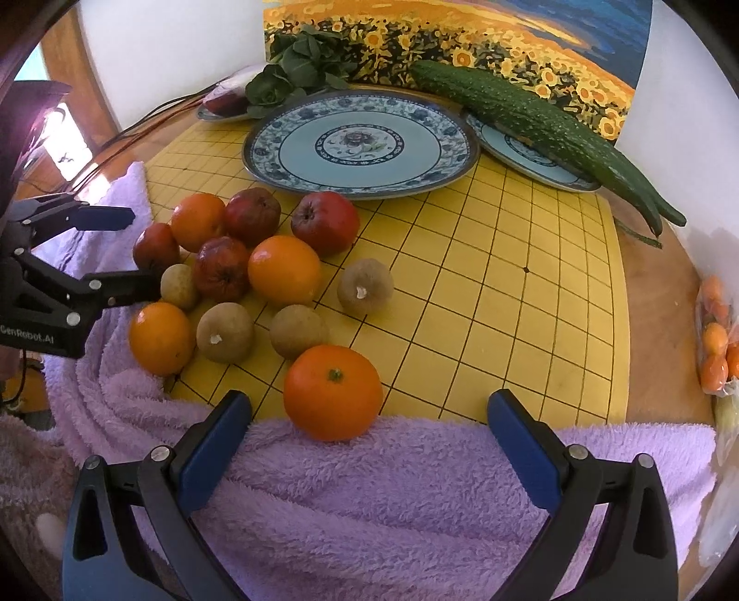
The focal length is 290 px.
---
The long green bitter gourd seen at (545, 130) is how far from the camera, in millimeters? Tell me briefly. Roughly 164 mm from the viewpoint.
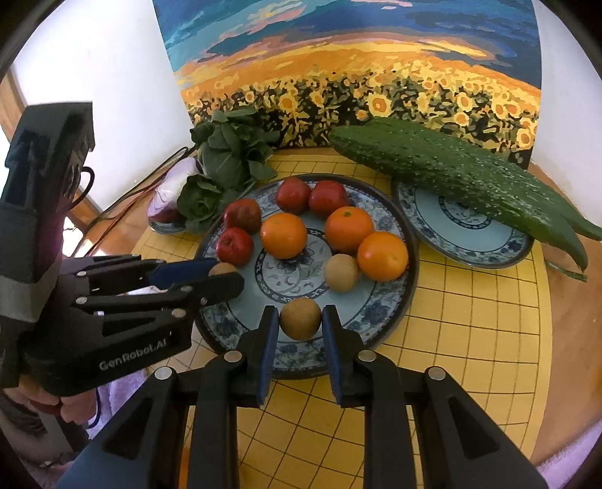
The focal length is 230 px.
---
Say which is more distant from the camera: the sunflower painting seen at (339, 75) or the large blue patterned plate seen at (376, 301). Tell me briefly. It would be the sunflower painting.
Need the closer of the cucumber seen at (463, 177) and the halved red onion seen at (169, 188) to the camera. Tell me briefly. The cucumber sits closer.
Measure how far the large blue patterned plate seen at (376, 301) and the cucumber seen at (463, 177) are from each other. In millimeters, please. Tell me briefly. Close to 112 mm.
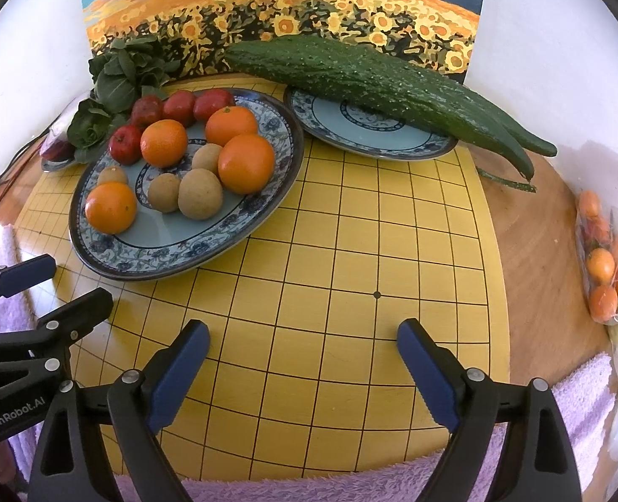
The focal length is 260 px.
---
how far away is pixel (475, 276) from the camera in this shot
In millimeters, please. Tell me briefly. Estimated at 131 mm.
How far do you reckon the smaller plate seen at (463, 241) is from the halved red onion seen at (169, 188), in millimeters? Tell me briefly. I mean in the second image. roughly 285 mm
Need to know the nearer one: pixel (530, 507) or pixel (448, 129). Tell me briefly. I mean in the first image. Closer: pixel (530, 507)
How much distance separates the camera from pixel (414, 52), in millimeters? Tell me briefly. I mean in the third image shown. I'd estimate 211 mm.
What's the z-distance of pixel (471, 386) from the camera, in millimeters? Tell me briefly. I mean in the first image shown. About 116 mm.
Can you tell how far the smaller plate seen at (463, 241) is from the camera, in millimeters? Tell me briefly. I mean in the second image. Somewhere near 152 mm.
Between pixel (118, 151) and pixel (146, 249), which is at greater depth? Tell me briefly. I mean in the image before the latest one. Pixel (118, 151), I'd say.
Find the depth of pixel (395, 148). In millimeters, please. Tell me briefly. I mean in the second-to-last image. It's about 161 mm away.
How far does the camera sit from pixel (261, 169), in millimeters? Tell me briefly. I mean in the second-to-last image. Its depth is about 222 mm.
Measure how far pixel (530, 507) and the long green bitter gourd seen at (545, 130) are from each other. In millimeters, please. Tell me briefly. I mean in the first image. Somewhere around 253 mm.
